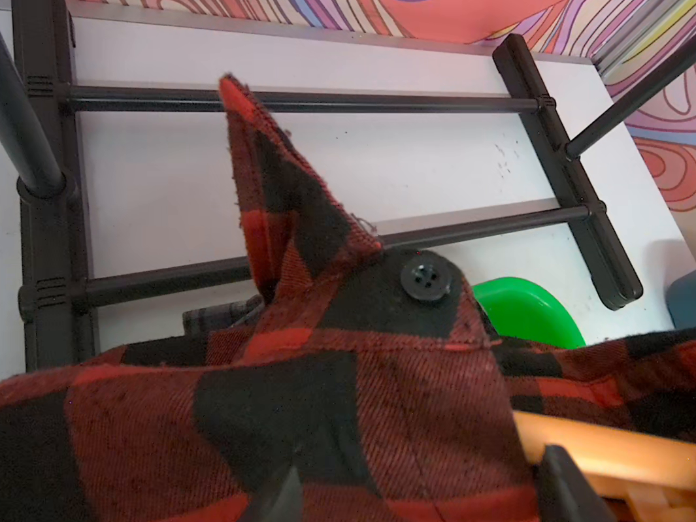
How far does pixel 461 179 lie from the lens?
0.518 meters

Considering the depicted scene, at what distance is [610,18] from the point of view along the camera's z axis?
26.13 inches

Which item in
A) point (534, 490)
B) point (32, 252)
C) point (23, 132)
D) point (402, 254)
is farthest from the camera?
point (32, 252)

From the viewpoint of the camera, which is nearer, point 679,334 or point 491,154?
point 679,334

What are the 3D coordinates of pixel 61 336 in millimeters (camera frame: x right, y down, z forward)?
(-182, 44, 310)

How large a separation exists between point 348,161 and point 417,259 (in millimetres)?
370

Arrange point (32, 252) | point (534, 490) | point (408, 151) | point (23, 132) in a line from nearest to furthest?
point (534, 490)
point (23, 132)
point (32, 252)
point (408, 151)

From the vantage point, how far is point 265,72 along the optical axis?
0.485m

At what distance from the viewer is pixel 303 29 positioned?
1.779 ft

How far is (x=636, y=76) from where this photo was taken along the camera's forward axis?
0.715 metres

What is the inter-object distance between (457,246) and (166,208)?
0.290 metres

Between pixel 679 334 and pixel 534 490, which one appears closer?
pixel 534 490

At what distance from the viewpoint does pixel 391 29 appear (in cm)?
59.1

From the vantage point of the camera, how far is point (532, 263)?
0.506m

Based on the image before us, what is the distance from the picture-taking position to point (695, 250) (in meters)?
0.660

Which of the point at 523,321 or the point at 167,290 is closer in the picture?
the point at 167,290

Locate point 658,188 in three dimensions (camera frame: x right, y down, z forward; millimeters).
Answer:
(547, -119, 704)

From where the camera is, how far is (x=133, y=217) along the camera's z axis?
15.20 inches

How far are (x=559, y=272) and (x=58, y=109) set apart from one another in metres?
0.521

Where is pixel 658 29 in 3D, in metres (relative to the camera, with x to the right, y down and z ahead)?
(0.528, -0.369, 0.667)

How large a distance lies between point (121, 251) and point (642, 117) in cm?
81.7

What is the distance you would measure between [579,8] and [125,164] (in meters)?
0.665

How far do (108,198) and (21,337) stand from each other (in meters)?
0.113
